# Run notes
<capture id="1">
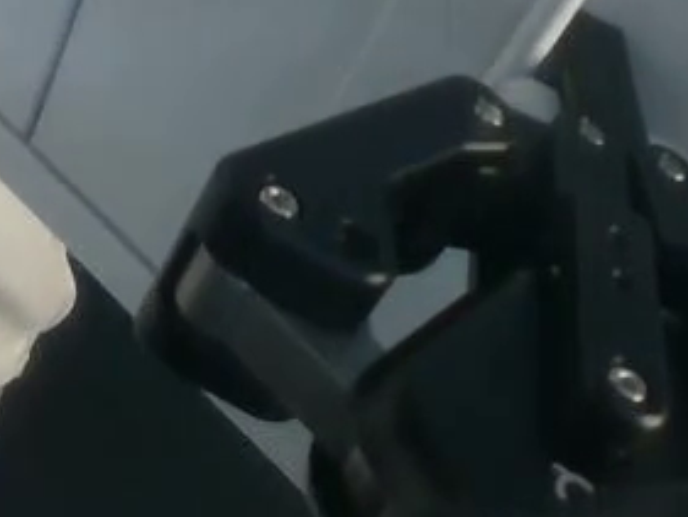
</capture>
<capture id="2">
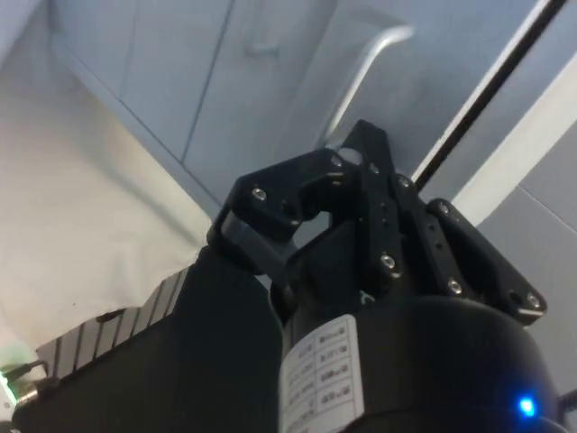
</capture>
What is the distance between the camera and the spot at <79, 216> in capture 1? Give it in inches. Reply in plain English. 15.2 in from the camera.
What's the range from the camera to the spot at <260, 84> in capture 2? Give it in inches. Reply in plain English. Maybe 12.7 in.
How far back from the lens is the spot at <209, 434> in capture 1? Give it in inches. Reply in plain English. About 45.7 in from the camera.
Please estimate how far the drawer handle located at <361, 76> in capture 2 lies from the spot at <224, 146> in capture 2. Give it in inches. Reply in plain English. Roughly 5.0 in in a straight line.
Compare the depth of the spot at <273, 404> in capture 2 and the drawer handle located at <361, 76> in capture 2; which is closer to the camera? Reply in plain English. The nearer one is the drawer handle located at <361, 76> in capture 2.
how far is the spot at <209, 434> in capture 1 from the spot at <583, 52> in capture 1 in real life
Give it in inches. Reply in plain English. My estimate is 37.3 in.
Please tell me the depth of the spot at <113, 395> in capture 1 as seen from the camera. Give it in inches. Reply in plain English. Depth: 44.4 in.
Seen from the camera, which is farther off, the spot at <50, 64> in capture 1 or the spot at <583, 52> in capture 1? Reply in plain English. The spot at <50, 64> in capture 1, it's more distant.
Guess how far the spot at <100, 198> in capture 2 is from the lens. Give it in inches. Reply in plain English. Maybe 26.1 in.
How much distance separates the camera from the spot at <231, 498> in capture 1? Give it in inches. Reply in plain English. I'd say 45.0 in.
